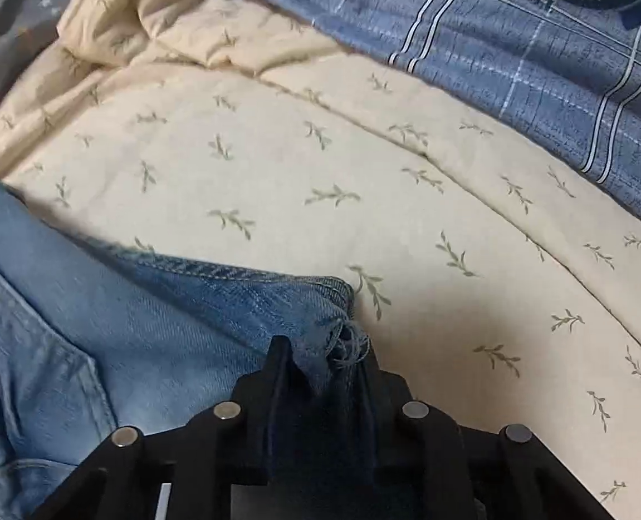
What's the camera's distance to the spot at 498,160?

approx. 0.183 meters

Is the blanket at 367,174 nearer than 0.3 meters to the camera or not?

yes

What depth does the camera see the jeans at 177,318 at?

approx. 0.114 meters

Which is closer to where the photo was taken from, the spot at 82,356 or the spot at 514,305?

the spot at 82,356

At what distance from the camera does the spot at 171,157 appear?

approx. 0.187 meters

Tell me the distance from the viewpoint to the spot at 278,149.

approx. 0.190 meters

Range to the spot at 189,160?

approx. 0.186 meters

